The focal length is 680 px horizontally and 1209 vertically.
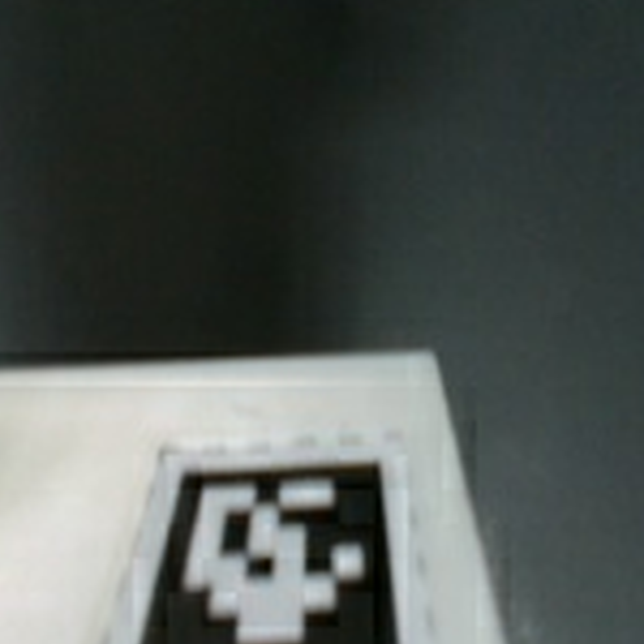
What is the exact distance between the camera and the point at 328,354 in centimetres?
13.3

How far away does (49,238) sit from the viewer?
129 millimetres

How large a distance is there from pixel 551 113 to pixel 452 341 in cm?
3.0

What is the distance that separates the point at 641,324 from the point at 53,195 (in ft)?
0.37

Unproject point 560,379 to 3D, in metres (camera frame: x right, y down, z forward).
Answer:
(0.048, 0.007, 0.134)

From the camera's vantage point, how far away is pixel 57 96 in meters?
0.12

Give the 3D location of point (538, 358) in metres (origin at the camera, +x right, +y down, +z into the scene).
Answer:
(0.043, 0.004, 0.133)

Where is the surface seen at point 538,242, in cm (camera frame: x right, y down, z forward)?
(4.1, -0.9, 12.8)

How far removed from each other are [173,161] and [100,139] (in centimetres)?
1.3

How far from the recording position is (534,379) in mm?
134

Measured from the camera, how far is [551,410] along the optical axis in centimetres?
13.5

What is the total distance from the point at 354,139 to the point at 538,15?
0.115 ft

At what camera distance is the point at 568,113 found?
0.405 feet

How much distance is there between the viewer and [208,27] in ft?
0.40

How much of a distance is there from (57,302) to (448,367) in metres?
0.08

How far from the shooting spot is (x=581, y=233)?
0.420 feet

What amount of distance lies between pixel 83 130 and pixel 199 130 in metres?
0.02

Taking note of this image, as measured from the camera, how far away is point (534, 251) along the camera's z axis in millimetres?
129
